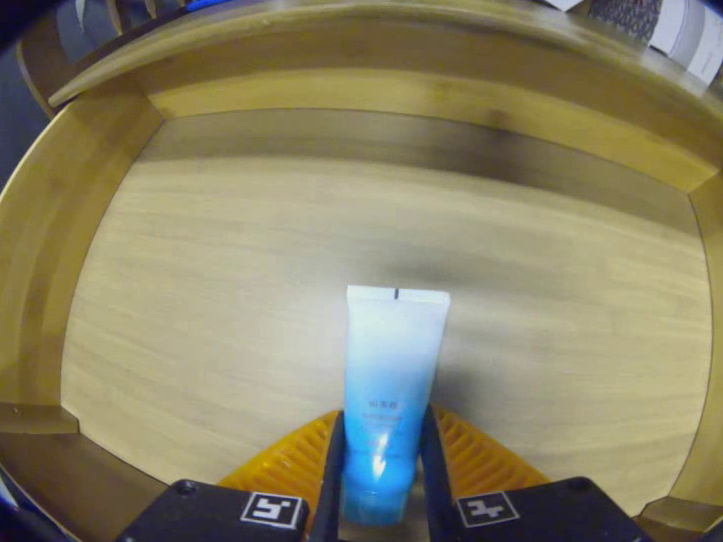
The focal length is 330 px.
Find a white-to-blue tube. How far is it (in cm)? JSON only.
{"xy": [390, 391], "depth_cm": 12.0}
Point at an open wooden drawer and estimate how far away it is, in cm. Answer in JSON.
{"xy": [380, 251], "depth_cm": 17.9}
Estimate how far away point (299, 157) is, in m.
0.197
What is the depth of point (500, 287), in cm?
17.4
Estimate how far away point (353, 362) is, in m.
0.122
